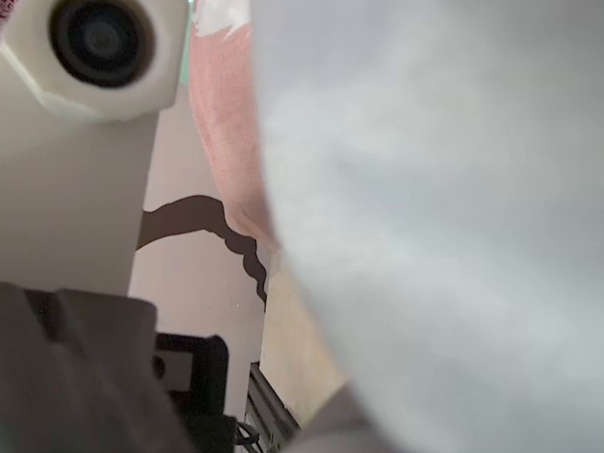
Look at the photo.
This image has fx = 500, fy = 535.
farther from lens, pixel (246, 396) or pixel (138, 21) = pixel (246, 396)
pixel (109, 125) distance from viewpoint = 13.4 centimetres
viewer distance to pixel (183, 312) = 81.5 centimetres
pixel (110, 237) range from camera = 13.8 centimetres
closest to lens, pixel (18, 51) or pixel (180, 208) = pixel (18, 51)
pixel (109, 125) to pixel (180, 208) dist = 69.5 centimetres
